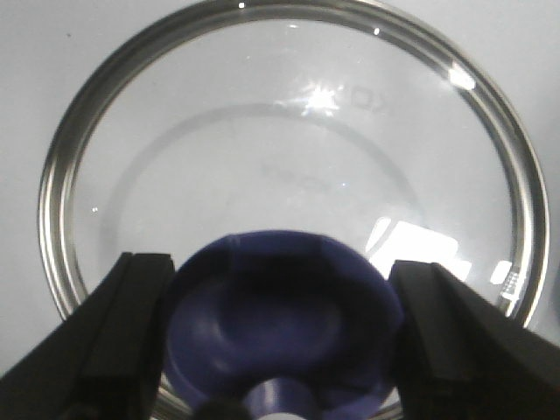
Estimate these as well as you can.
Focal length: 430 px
Q1. How far back from the lens is the spot at (87, 349)? (Unit: millimetres) No need to be exact.
A1. 75 mm

Q2. How far back from the lens is the spot at (199, 184)? (Unit: millimetres) No need to be exact.
A2. 210 mm

Q3. How far back from the lens is the spot at (33, 52)? (Unit: millimetres) No need to be exact.
A3. 192 mm

Q4. How far back from the lens is the spot at (262, 397)? (Unit: millimetres) No need to be exact.
A4. 87 mm

Q5. How far back from the lens is the spot at (125, 143)? (Unit: millimetres) No need to be exact.
A5. 204 mm

Q6. How far back from the lens is the spot at (226, 301)? (Unit: millimetres) No need to be exact.
A6. 93 mm

Q7. depth of the spot at (409, 39)
(Unit: millimetres) No need to be exact.
A7. 172 mm

Q8. need distance the spot at (33, 52) to the spot at (87, 349)
(Unit: millimetres) No need to be exact.
A8. 166 mm

